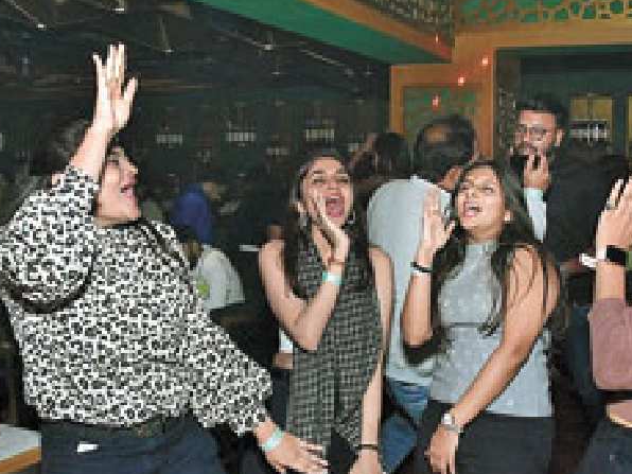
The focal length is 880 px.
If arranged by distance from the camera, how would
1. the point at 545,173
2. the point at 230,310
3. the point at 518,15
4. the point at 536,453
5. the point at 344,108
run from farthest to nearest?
the point at 344,108, the point at 518,15, the point at 230,310, the point at 545,173, the point at 536,453

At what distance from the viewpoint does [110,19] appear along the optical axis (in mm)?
5073

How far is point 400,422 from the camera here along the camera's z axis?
10.2 feet

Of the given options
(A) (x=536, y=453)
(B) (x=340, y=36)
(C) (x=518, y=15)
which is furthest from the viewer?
(C) (x=518, y=15)

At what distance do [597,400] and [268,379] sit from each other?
229cm

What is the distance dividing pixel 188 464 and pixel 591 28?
20.2ft

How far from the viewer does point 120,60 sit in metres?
1.87

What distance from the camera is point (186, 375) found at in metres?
2.13

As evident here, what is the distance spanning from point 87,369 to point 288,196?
1.13 metres

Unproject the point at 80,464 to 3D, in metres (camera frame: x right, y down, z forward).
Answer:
(-0.51, 0.50, 1.95)

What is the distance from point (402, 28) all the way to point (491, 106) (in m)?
1.72

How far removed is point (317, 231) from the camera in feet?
9.25

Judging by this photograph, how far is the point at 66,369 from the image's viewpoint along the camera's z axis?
1924 millimetres

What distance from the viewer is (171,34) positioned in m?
5.49

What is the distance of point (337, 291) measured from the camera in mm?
2643

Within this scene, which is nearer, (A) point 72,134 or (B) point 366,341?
(A) point 72,134

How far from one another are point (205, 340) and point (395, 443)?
1.15m

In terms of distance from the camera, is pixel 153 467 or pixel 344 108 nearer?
pixel 153 467

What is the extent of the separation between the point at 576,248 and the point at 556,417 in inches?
85.1

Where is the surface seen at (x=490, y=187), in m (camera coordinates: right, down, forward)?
(0.51, -0.15, 2.56)

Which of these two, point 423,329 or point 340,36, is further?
point 340,36

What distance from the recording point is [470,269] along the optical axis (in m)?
2.54

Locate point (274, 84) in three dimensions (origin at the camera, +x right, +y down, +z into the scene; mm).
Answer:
(-450, -1650, 9609)
